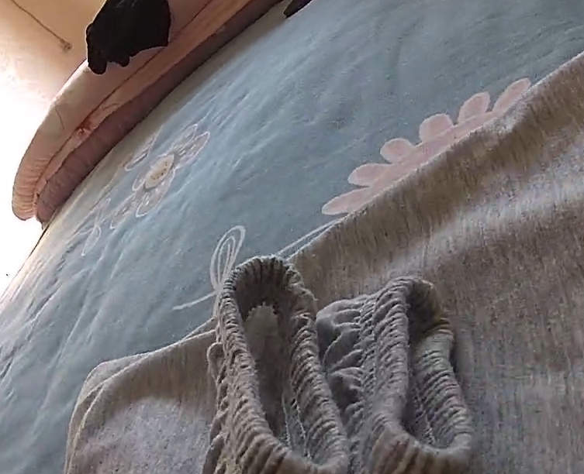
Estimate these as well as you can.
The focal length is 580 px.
The camera sees the spot at [546, 375] at a depth of six inches.
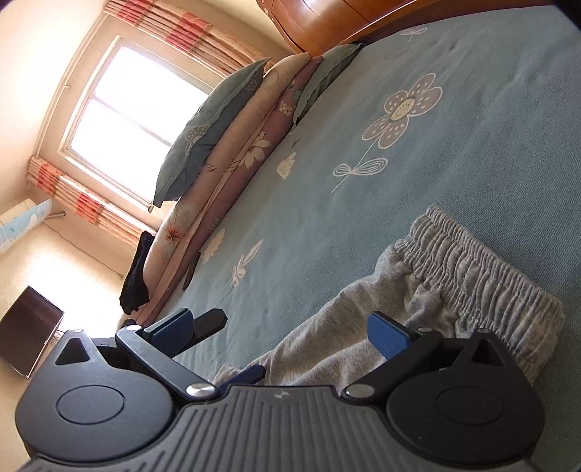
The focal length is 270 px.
The camera sees the spot at [193, 104] at a depth of eighty-eight inches.
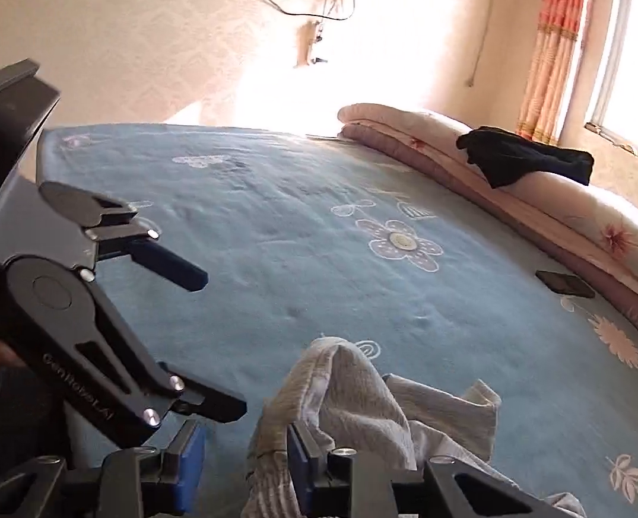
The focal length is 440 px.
The camera sees the spot at [370, 320] at a depth of twenty-one inches.
